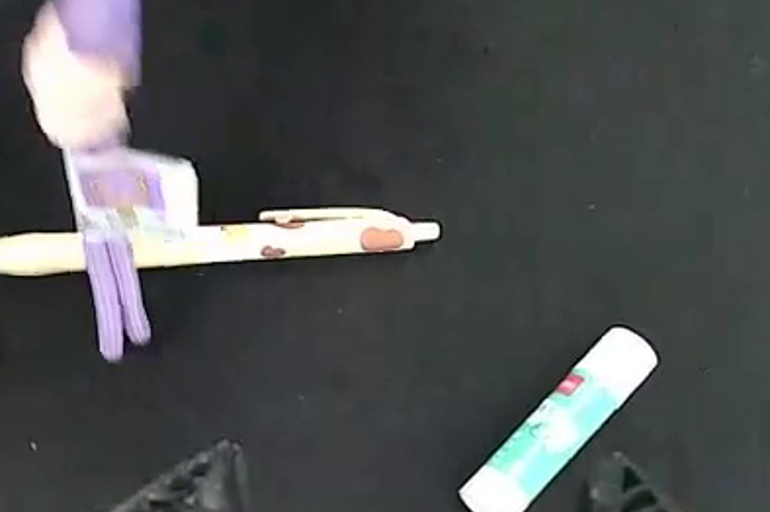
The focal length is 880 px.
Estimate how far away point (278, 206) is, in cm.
28.5
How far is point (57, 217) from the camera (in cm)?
26.4
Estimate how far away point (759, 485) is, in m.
0.35
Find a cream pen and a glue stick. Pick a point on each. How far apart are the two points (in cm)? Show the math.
Cream pen: pixel (262, 245), depth ~ 27.8 cm
Glue stick: pixel (554, 428), depth ~ 30.8 cm
Gap across the image ~ 11.6 cm
Depth gap = 30.8 - 27.8 = 3.0 cm
Distance = sqrt(gap across the image**2 + depth gap**2) = sqrt(11.6**2 + 3.0**2) = 12.0 cm
